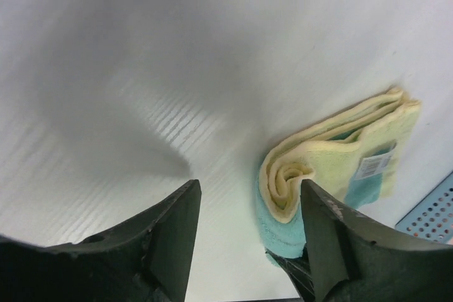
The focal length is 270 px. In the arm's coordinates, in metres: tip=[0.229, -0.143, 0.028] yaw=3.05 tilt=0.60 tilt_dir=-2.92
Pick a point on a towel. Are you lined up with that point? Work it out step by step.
Towel: at (320, 154)
Where the gripper would land if lowered vertically: (228, 161)
Error right in the image ≈ 0.065 m
Error up in the image ≈ -0.015 m, after correcting for the viewing angle (in raw pixels, the point is above the landing spot)
Image right, in the arm's axes = (cos(yaw), sin(yaw)) = (cos(3.05), sin(3.05)) = (-0.996, 0.091)
Image up, in the arm's axes = (-sin(yaw), cos(yaw)) = (-0.091, -0.996)
Move = error right × image right + error up × image up = 0.065 × (-0.996, 0.091) + (-0.015) × (-0.091, -0.996) = (-0.063, 0.021) m
New position = tip + move = (0.229, -0.143) + (-0.063, 0.021) = (0.166, -0.122) m
Distance to move = √((-0.063)² + 0.021²) = 0.066 m
Lined up (within 0.02 m)? 0.066 ≥ 0.02, so no
